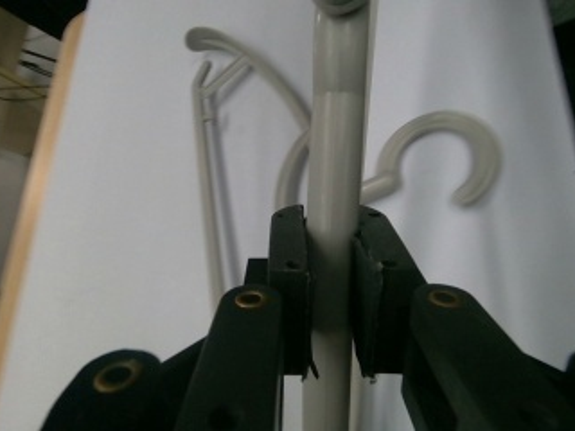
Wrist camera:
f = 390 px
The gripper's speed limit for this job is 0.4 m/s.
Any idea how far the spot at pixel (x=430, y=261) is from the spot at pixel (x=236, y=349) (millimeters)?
170 mm
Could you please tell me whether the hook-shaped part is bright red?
No, it is grey
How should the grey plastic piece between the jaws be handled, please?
Grip firmly, without bending it
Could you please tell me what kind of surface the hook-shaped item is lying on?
A flat white surface
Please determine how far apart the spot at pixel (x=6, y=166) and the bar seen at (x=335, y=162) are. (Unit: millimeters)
2382 mm
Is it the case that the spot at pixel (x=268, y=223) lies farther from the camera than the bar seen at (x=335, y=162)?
Yes
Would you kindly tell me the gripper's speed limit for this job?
The gripper's speed limit is 0.4 m/s.
